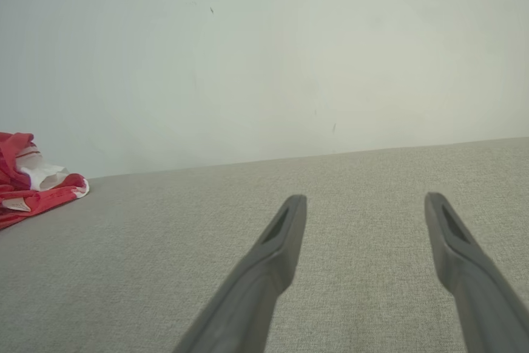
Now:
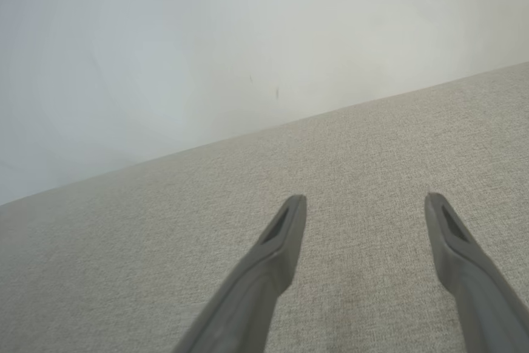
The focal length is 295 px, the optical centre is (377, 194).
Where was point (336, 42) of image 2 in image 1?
[392, 95]
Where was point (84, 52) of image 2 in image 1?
[190, 70]
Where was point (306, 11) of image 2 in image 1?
[373, 68]
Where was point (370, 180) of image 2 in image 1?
[417, 206]
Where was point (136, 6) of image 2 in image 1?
[242, 44]
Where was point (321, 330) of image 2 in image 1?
[381, 294]
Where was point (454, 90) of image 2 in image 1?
[484, 149]
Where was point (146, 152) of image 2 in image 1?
[216, 156]
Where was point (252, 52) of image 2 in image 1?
[323, 92]
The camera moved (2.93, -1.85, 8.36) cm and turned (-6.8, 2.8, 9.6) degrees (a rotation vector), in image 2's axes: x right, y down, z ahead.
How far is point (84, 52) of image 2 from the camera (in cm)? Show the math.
Match in image 1: (190, 70)
Lens distortion: too large to triangulate
Depth: about 45.5 cm
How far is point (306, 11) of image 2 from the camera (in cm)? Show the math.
Match in image 1: (373, 68)
Lens distortion: small
Without the rotation = (373, 68) rotated by (6.8, -2.8, -9.6) degrees = (333, 28)
Disparity in x = 333 - 306 = 27 px
Pixels from centre = 333 - 377 = -44 px
Depth = (focal length * move right - pixels from centre * move ahead) / disparity = (295 * 2.93 - (-44) * 8.36) / 27 = (864.35 - (-367.84)) / 27 = 1232.19 / 27 = 45.6 cm
